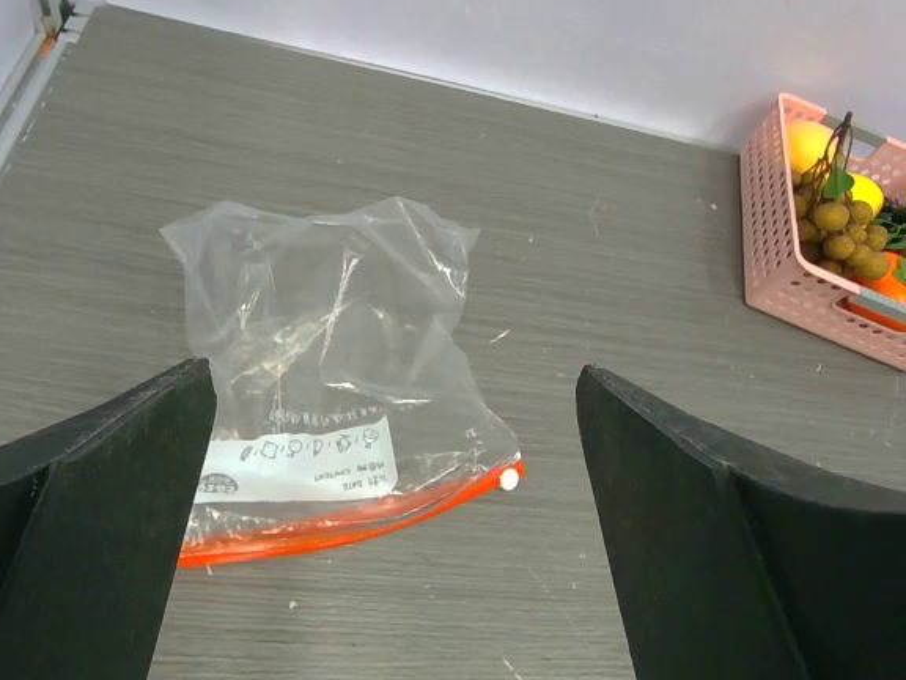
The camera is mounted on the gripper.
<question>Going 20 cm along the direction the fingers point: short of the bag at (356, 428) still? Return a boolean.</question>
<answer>False</answer>
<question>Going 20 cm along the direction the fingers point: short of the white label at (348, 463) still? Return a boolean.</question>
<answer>False</answer>
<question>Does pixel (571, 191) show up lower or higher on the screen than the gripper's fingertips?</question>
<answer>Higher</answer>
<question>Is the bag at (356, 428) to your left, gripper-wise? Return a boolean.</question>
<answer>True</answer>
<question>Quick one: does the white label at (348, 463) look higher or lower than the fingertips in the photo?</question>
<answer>Lower</answer>
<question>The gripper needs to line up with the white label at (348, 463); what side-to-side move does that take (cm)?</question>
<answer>left 3.5</answer>
